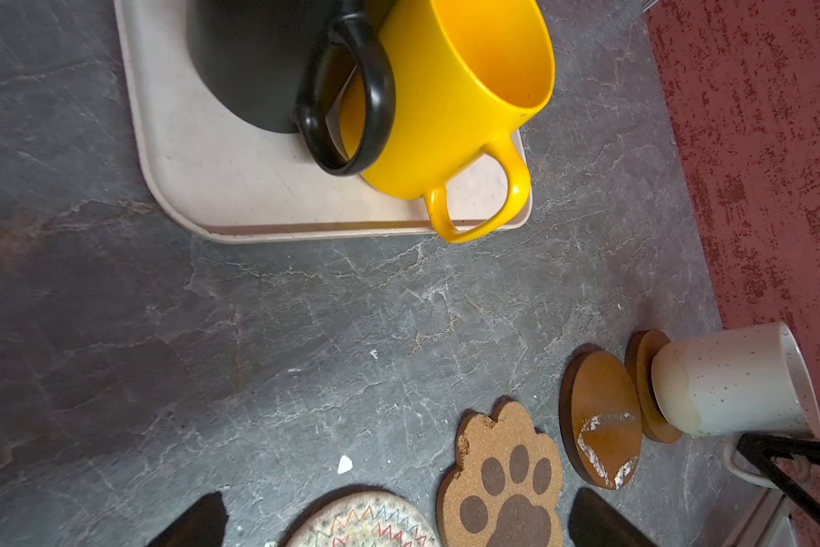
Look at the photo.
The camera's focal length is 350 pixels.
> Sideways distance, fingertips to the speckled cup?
Looks like 27.8 cm right.
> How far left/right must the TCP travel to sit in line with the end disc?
Close to 24.1 cm right.
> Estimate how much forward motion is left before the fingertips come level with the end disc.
About 22.0 cm along the axis.
